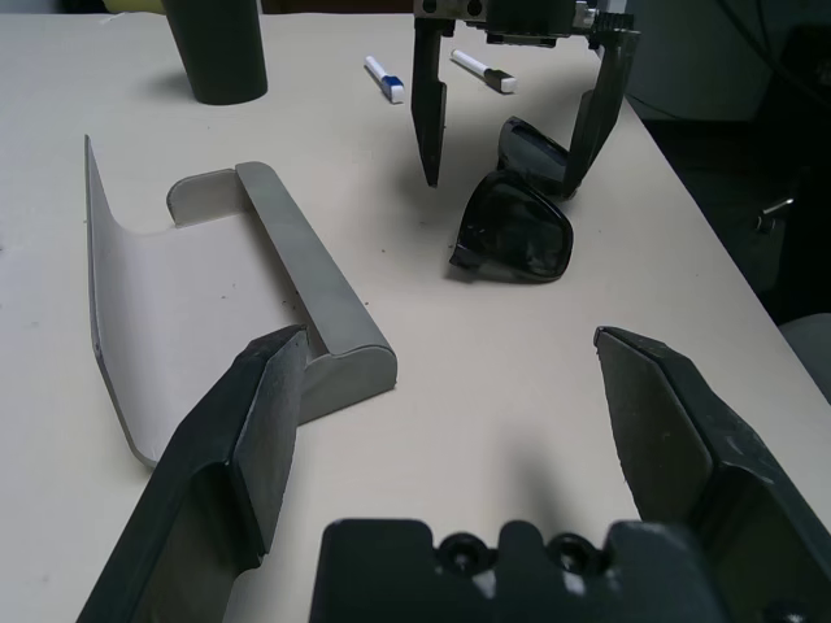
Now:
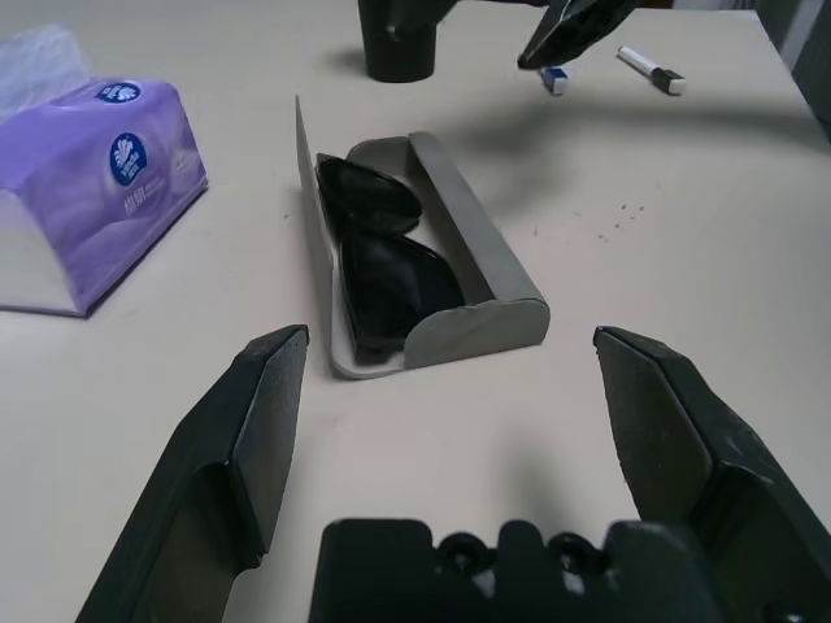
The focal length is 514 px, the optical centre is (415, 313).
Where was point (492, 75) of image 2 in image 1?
[332, 89]
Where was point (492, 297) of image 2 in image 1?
[326, 351]
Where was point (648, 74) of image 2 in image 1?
[481, 75]
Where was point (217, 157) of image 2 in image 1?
[14, 215]
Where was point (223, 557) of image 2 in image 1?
on the gripper
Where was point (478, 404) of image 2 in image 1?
[330, 474]
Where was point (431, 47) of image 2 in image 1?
[260, 61]
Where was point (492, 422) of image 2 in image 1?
[347, 494]
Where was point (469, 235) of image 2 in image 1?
[302, 279]
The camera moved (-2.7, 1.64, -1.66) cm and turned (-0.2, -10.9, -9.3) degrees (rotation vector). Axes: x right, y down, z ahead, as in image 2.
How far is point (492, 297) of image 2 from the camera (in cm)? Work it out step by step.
In image 1: (326, 351)
Lens distortion: small
With the camera's turn undone = (326, 351) rotated by (0.2, 10.9, 9.3) degrees = (420, 342)
Shift in x = 420 - 492 = -72 px
Pixels from centre = 420 - 415 = 5 px
Depth = (focal length * move right - pixels from centre * move ahead) / shift = (514 * (-2.7) - 5 * (-1.66)) / (-72) = (-1387.8 - (-8.3)) / (-72) = -1379.5 / (-72) = 19.2 cm
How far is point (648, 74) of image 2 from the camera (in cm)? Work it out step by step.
In image 1: (481, 75)
Lens distortion: small
With the camera's turn undone = (481, 75) rotated by (0.2, 10.9, 9.3) degrees = (625, 83)
Shift in x = 625 - 648 = -23 px
Pixels from centre = 625 - 415 = 210 px
Depth = (focal length * move right - pixels from centre * move ahead) / shift = (514 * (-2.7) - 210 * (-1.66)) / (-23) = (-1387.8 - (-348.6)) / (-23) = -1039.2 / (-23) = 45.2 cm
